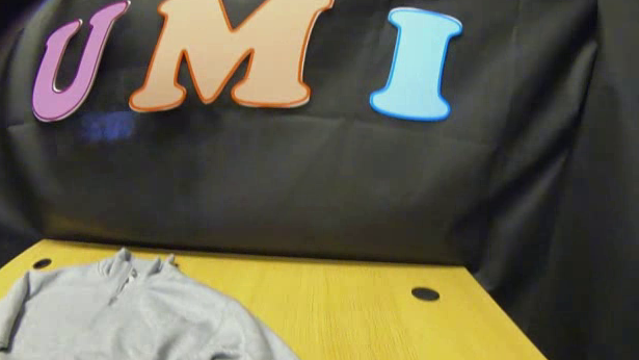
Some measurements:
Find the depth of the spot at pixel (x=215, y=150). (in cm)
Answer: about 69.8 cm
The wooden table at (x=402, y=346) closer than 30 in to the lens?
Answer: yes
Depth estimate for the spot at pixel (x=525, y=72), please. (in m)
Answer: about 0.678 m
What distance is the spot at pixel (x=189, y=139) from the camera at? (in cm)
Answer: about 68.8 cm
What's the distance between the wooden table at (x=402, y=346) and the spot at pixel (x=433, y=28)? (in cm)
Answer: about 75.1 cm
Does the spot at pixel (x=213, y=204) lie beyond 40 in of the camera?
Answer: no
